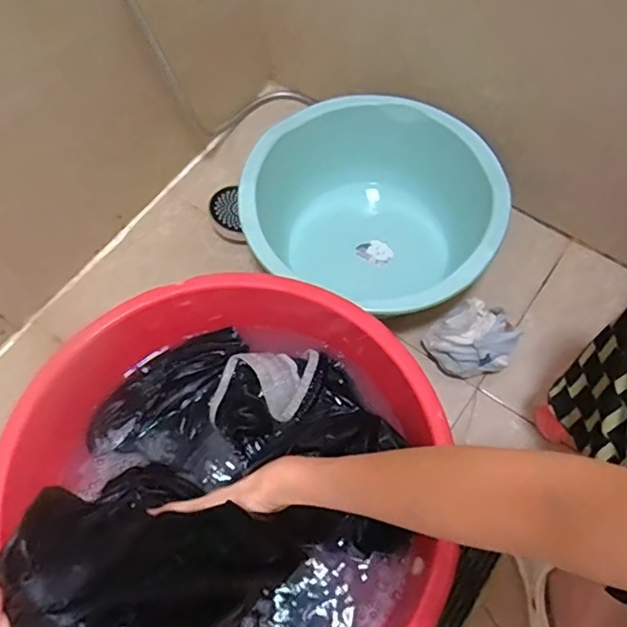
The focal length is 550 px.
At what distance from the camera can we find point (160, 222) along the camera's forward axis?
97.1cm

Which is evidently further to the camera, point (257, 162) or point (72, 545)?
point (257, 162)

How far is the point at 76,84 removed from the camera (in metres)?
0.742

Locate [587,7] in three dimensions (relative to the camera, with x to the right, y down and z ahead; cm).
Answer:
(33.1, -36.9, 66.8)

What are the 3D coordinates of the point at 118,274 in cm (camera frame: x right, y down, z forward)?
(-33.1, -6.7, 94.3)

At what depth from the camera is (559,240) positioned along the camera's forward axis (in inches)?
36.48

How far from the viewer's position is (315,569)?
2.106 ft

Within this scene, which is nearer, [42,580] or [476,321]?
[42,580]

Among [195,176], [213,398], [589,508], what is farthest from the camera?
[195,176]

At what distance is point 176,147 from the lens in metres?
0.962

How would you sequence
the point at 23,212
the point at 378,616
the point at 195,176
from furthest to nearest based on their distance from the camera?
1. the point at 195,176
2. the point at 23,212
3. the point at 378,616

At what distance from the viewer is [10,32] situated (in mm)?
632

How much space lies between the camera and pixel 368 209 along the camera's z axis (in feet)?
2.972

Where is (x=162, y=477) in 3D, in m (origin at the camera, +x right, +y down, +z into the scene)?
(-0.185, 0.201, 0.680)

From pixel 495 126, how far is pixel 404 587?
66.9 cm

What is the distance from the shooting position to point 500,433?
813 millimetres

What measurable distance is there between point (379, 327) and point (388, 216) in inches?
12.10

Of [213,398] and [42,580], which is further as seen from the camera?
[213,398]

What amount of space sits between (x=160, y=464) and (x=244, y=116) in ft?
2.210

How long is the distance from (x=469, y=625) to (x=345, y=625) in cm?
19.3

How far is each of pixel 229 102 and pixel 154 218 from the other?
0.948 ft

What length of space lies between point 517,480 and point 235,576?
8.79 inches

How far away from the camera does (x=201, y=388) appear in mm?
743
